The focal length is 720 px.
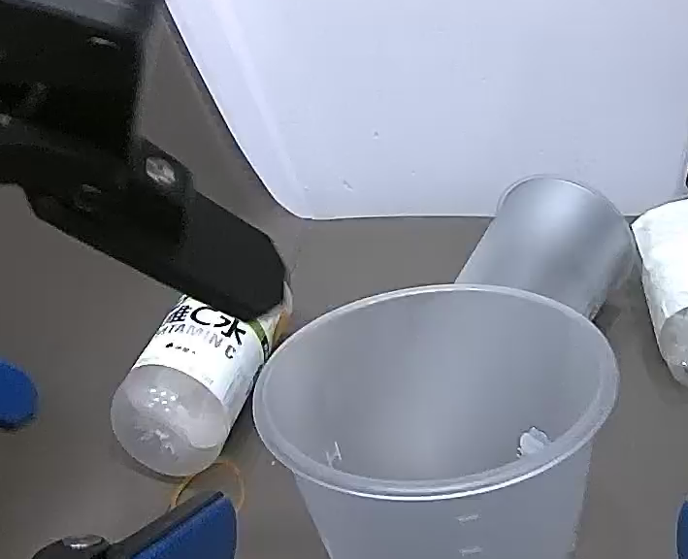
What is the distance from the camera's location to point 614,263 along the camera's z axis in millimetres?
376

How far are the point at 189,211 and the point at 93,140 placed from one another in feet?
0.098

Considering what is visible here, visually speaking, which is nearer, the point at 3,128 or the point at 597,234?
the point at 3,128

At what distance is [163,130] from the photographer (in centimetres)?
47.6

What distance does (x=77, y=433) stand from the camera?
1.205 feet

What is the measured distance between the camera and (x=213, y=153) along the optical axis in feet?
1.718

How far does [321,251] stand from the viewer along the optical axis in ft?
1.741

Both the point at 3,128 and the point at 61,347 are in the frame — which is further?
the point at 61,347

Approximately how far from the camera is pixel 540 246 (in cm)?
37.0

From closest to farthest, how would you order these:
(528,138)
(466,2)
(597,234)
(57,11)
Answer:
(57,11) < (597,234) < (466,2) < (528,138)

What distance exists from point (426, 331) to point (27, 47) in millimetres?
147

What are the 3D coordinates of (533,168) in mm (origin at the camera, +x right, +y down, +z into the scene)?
(144, -87, 540)

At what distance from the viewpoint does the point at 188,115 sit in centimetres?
50.3

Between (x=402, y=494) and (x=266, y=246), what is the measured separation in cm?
5.6

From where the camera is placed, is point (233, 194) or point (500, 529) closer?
point (500, 529)

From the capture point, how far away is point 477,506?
14.0 centimetres

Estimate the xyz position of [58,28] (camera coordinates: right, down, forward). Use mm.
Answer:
(-33, -28, 74)

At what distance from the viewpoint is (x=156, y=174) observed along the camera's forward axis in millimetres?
108

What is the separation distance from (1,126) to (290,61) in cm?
48.8

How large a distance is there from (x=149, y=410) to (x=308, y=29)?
32.0cm

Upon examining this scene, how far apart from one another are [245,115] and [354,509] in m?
0.485

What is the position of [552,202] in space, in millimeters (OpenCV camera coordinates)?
(113, -43, 384)

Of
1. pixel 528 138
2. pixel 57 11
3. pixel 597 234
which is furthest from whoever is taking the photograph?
pixel 528 138
